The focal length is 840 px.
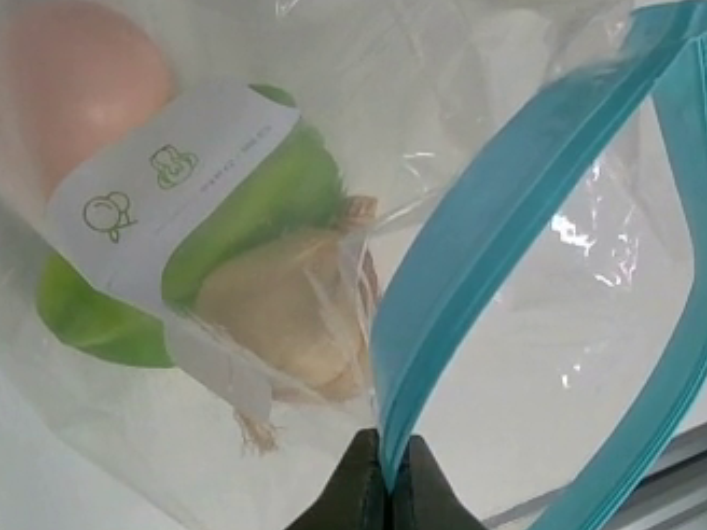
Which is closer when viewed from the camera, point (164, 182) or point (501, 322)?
point (164, 182)

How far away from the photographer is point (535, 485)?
1.299 ft

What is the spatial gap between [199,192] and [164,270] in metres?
0.02

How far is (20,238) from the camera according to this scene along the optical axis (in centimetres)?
26.2

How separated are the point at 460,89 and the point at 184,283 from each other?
14.9 centimetres

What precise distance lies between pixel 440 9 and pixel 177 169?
136 mm

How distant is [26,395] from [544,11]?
23.2 centimetres

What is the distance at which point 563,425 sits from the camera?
1.291 ft

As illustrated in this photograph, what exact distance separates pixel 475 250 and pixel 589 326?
0.915ft

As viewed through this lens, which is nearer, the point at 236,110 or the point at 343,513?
the point at 343,513

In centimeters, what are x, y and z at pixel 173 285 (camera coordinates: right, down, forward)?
(-4.4, 0.5, 21.0)

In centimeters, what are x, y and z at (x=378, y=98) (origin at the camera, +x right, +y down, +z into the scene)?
(0.9, -5.8, 30.2)

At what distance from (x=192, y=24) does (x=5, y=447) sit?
0.15 m

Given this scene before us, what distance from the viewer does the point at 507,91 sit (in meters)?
0.32

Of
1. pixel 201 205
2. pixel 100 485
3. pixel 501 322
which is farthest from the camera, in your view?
pixel 501 322

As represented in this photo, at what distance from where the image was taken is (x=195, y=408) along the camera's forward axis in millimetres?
303

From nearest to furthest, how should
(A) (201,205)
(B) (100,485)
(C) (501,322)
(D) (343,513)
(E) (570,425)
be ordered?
(D) (343,513)
(A) (201,205)
(B) (100,485)
(C) (501,322)
(E) (570,425)

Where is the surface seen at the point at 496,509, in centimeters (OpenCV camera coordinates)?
(6.8, 11.7, 38.9)

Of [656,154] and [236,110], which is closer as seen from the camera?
[236,110]

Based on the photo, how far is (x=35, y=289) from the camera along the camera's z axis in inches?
10.55

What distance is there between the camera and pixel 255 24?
278mm

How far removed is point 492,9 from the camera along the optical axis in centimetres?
31.5

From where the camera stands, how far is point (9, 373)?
27.1cm
